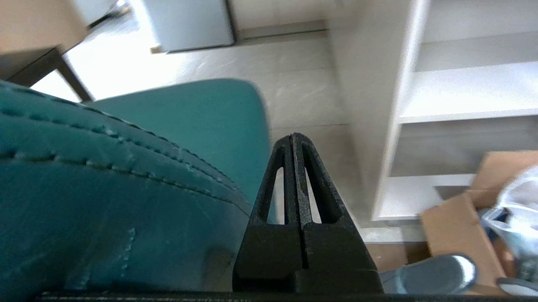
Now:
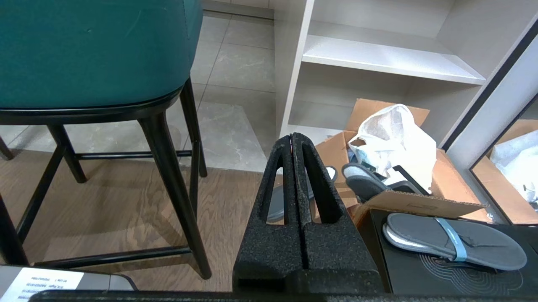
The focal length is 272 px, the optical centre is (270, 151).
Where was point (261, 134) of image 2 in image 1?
[343, 185]
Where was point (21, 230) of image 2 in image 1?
out of view
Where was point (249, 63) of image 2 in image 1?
[311, 91]
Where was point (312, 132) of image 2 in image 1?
[412, 183]
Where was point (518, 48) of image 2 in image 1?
out of view
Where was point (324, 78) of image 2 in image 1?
hidden
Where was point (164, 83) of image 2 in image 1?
out of view
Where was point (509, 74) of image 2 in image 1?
out of view
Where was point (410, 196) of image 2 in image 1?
out of view
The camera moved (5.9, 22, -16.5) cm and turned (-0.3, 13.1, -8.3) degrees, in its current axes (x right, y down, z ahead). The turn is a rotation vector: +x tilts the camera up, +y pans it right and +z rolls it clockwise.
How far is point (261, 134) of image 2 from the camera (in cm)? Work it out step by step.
Same point in image 1: (343, 185)
Lens distortion: small
With the camera's turn undone = (343, 185) rotated by (0.3, -13.1, 8.3) degrees = (274, 188)
Shift in y = 188 − 134 = 54 px
Pixels from centre = 188 − 151 = 37 px
Depth = (focal length × move down − pixels from centre × move ahead) / shift = (272 × 22 − 37 × (-16.5)) / 54 = (5984 − (-610.5)) / 54 = 6594.5 / 54 = 122.1 cm
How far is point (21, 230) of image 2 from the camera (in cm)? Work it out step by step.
Same point in image 1: out of view, so can't triangulate
Estimated depth ≈ 56.9 cm
